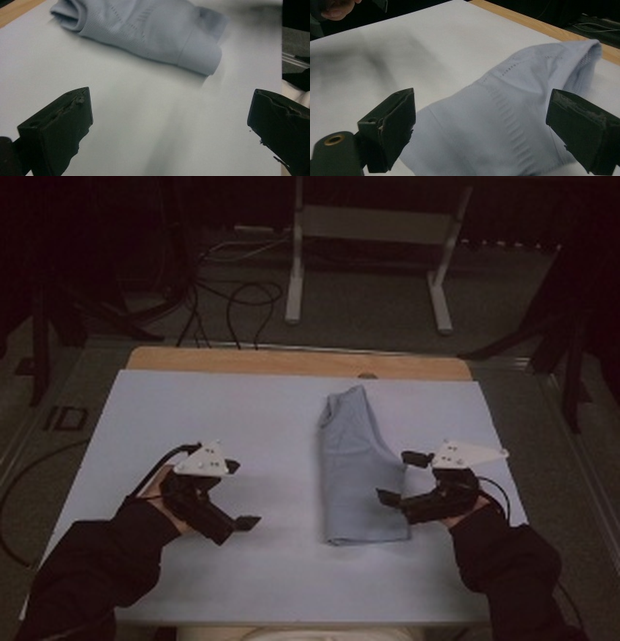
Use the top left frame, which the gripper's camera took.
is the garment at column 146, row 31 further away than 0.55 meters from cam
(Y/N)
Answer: N
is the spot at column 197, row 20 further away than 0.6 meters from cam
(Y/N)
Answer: N
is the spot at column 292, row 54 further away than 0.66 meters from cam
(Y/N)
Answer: Y
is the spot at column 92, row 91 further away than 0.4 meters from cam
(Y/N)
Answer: N
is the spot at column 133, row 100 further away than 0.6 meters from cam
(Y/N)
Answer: N
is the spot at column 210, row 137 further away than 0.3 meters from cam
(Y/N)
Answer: N
